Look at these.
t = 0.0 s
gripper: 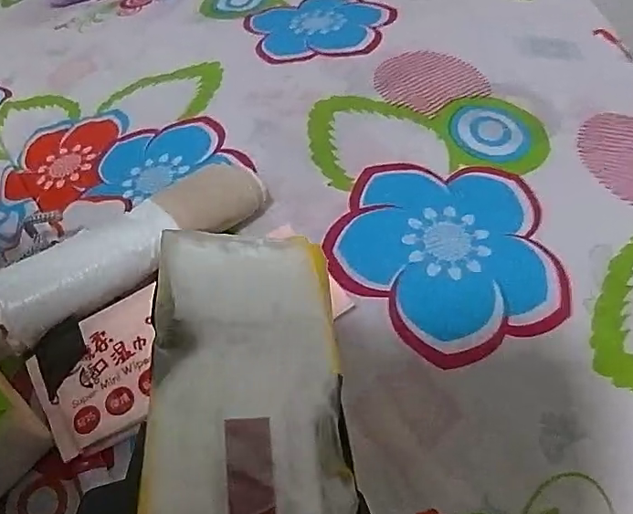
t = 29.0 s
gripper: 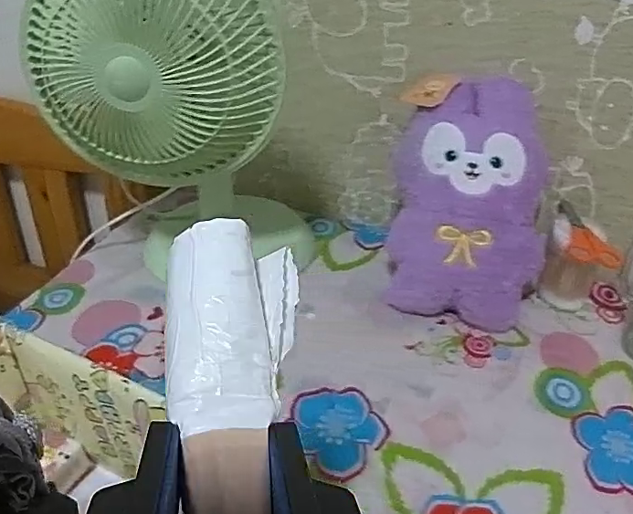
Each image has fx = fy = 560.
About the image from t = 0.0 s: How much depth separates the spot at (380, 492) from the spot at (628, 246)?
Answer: 1.8 in
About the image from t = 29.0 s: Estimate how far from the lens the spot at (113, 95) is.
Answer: 14.7 in
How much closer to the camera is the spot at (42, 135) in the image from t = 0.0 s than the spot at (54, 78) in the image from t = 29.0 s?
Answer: 5.3 in
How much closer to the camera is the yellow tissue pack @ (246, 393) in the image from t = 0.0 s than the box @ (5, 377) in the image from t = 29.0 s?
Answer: 8.8 in
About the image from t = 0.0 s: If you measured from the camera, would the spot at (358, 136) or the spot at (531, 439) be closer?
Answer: The spot at (531, 439)
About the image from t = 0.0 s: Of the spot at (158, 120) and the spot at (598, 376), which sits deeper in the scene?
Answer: The spot at (158, 120)
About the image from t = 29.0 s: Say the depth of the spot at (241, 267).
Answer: 5.7 in
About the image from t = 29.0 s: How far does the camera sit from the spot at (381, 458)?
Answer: 13.9 in
